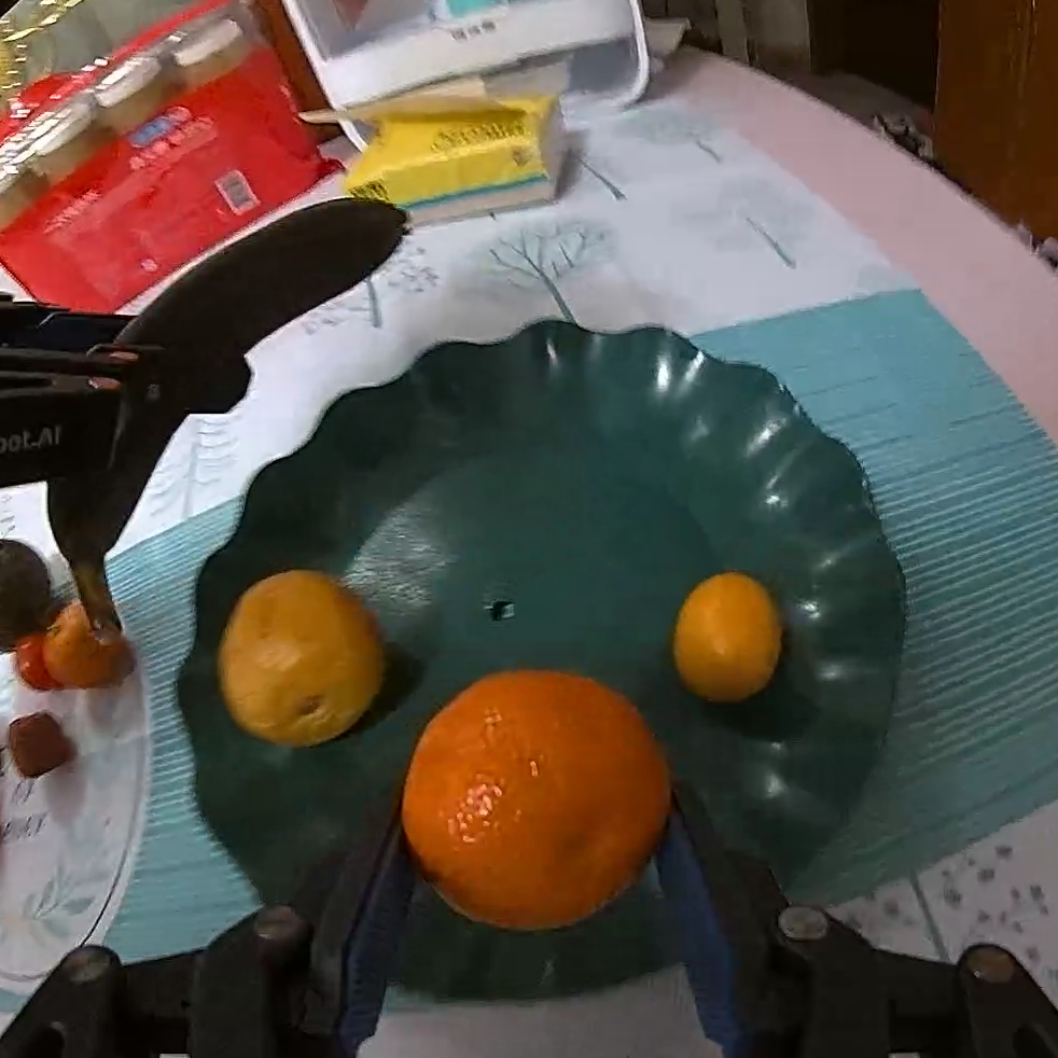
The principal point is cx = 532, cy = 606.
(1) Using the camera axes x right, y down, z forward, what are the x, y, z coordinates of the yellow tissue pack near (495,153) in inches?
Solution: [-1.0, -10.8, 12.3]
